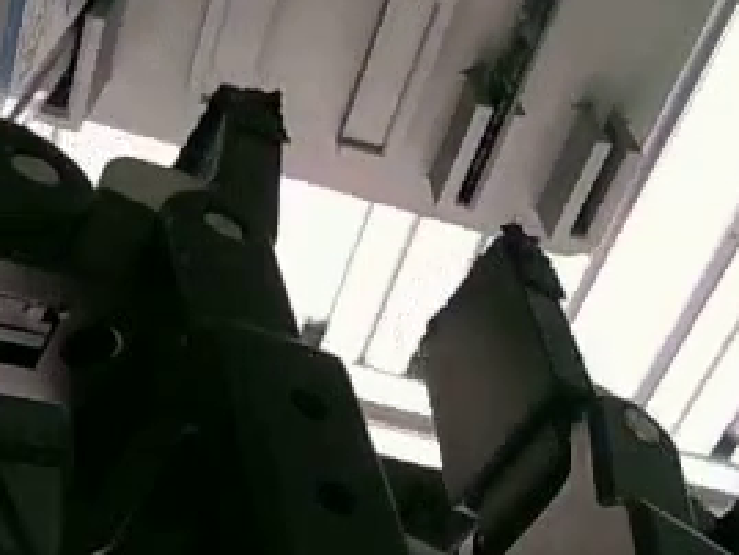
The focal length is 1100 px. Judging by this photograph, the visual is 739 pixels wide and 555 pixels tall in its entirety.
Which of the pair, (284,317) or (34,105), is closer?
(284,317)

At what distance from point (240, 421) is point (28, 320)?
32 millimetres

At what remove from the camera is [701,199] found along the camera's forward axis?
0.356 metres

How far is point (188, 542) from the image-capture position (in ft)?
0.266

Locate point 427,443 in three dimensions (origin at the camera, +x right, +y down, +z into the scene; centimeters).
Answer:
(2.1, 6.2, 40.8)

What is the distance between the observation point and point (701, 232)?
363mm

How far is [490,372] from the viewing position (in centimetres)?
14.0

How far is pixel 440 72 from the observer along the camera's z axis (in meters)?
0.322

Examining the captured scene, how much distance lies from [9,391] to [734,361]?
1.084ft

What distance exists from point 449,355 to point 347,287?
0.221m

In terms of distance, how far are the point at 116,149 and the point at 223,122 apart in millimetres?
210

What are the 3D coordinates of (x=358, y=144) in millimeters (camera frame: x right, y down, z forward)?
(-4, -39, 323)

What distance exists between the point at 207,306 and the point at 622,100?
0.831 feet

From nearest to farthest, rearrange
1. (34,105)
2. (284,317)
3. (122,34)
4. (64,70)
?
(284,317) < (34,105) < (64,70) < (122,34)

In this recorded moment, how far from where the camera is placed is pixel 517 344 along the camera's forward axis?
0.137 metres

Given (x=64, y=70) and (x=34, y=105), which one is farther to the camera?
(x=64, y=70)

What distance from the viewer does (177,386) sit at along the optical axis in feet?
0.315

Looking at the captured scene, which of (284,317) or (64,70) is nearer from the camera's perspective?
(284,317)

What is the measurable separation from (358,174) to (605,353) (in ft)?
0.374

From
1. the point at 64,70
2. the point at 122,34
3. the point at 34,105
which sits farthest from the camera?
the point at 122,34

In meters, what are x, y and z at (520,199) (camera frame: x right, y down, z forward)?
(0.047, -0.024, 0.344)

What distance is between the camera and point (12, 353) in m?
0.104

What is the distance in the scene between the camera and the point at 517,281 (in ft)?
0.475
